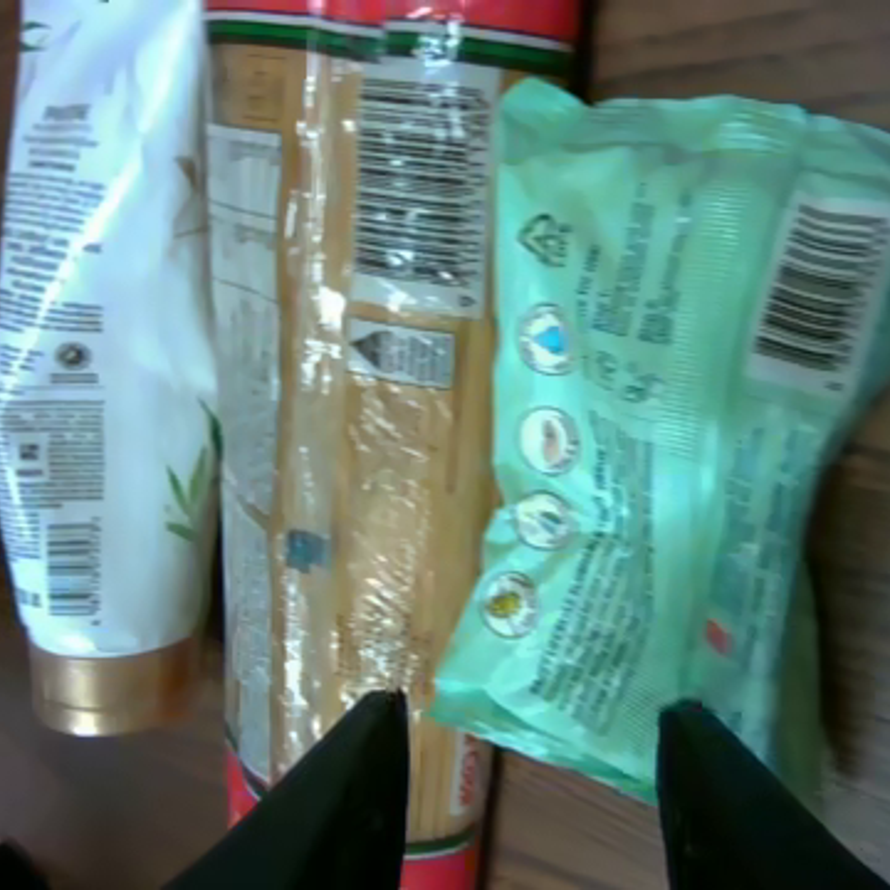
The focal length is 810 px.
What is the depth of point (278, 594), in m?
0.183
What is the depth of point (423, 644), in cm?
17.4
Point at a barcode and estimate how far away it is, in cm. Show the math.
Pixel: (67, 535)
Edges: (72, 525), (72, 614)
Size in pixels = 614 − 525 = 89 px
Actual size ≈ 2.5 cm
Distance = focal length × actual size ÷ size in pixels = 810 × 2.5 ÷ 89 = 22.8 cm
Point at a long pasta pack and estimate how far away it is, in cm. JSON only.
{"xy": [359, 82], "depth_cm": 14.5}
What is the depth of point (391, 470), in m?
0.161
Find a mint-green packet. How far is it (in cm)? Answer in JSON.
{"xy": [745, 245], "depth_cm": 11.9}
